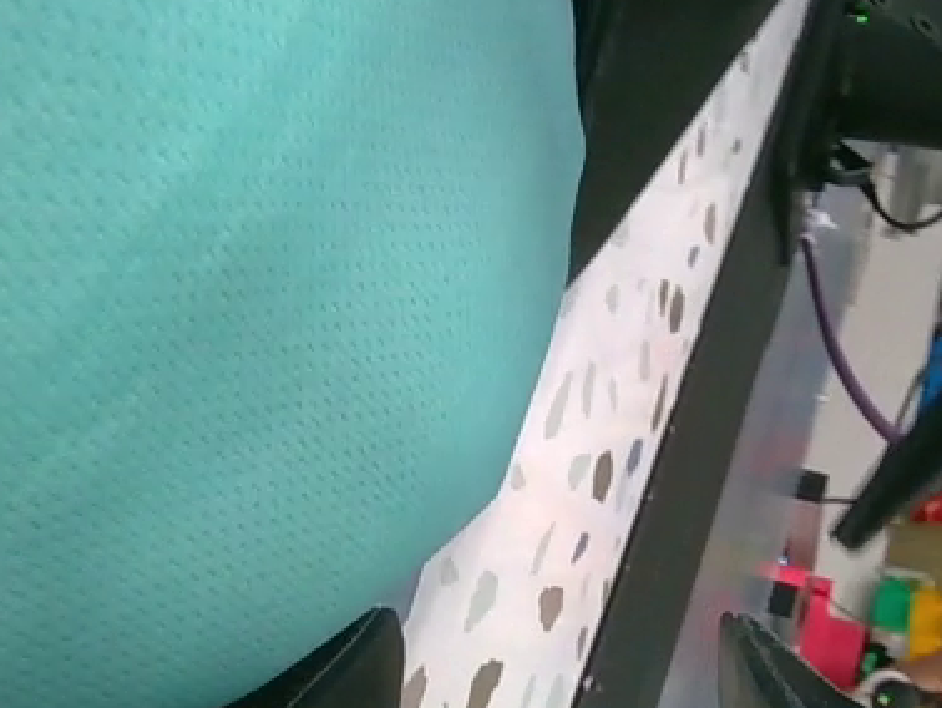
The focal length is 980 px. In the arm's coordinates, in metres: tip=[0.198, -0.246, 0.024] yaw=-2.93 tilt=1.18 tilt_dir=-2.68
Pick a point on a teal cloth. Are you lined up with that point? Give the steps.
Teal cloth: at (105, 372)
Going straight down, the gripper lands at: (402, 583)
Error right in the picture ≈ -0.045 m
Error up in the picture ≈ 0.064 m
Picture right, in the arm's axes = (cos(yaw), sin(yaw)) = (cos(-2.93), sin(-2.93)) = (-0.978, -0.210)
Picture up, in the arm's axes = (-sin(yaw), cos(yaw)) = (0.210, -0.978)
Move = error right × picture right + error up × picture up = -0.045 × (-0.978, -0.210) + 0.064 × (0.210, -0.978) = (0.057, -0.053) m
New position = tip + move = (0.198, -0.246) + (0.057, -0.053) = (0.255, -0.299) m
Length of the move = √(0.057² + (-0.053)²) = 0.078 m
Lined up (within 0.02 m)? 0.078 ≥ 0.02, so no
